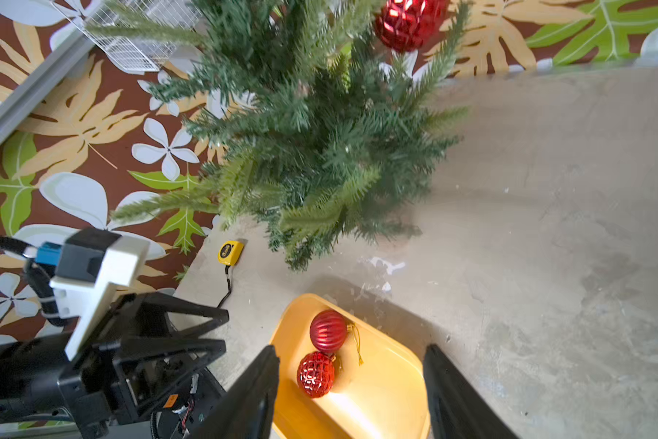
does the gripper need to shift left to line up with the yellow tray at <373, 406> Nope
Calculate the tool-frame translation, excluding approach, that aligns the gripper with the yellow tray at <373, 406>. Right 3.2 centimetres, down 27.8 centimetres
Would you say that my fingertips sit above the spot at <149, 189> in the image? Nope
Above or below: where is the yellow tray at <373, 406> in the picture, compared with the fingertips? Below
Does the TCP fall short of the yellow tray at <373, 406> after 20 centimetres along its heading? Nope
